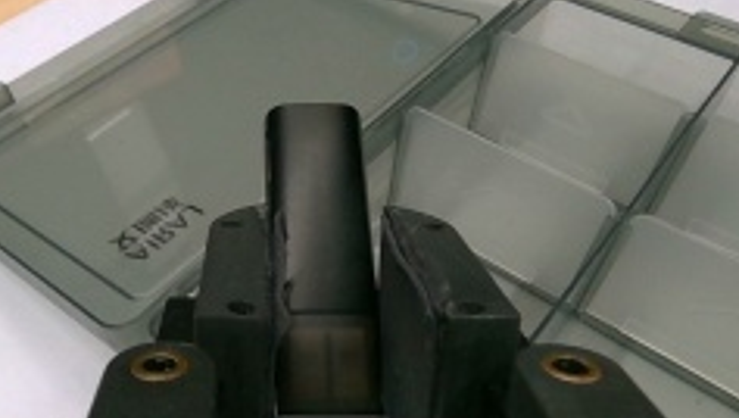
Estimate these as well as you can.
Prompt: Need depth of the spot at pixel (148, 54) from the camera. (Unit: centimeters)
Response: Approximately 26.5 cm.

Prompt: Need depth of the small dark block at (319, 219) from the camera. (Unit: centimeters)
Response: Approximately 10.2 cm.

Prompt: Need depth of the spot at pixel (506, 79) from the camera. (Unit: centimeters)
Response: Approximately 22.8 cm.

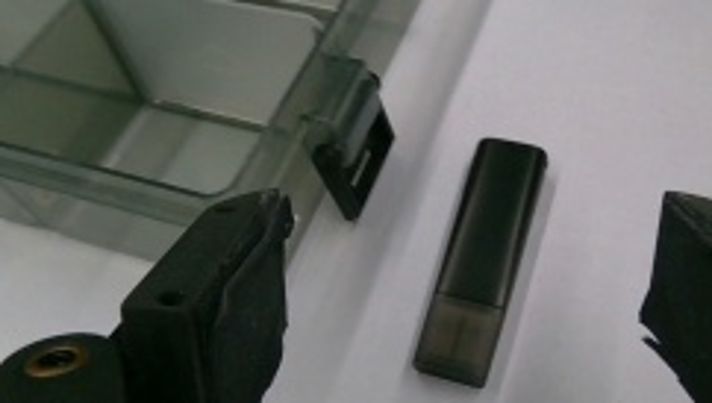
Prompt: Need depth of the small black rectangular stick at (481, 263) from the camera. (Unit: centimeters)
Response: Approximately 14.1 cm.

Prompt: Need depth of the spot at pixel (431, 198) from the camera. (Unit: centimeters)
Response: Approximately 16.3 cm.

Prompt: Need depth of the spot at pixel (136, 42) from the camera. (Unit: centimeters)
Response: Approximately 17.2 cm.

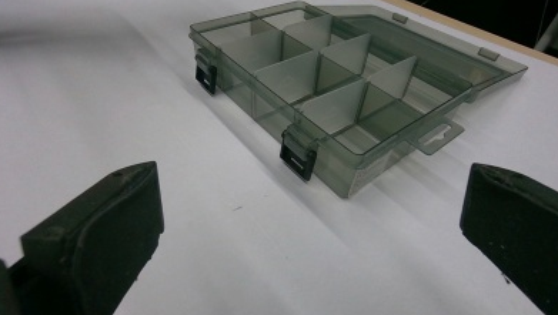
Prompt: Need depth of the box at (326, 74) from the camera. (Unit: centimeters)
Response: Approximately 24.6 cm.

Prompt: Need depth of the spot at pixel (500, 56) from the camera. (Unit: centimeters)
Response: Approximately 32.2 cm.

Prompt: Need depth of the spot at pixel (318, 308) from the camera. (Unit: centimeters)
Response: Approximately 14.6 cm.

